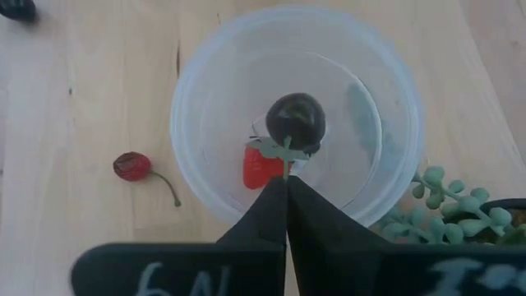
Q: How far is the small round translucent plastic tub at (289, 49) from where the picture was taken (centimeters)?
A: 14 centimeters
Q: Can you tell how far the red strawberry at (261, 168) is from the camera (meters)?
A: 0.14 meters
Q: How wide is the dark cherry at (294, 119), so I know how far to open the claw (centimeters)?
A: 3 centimeters
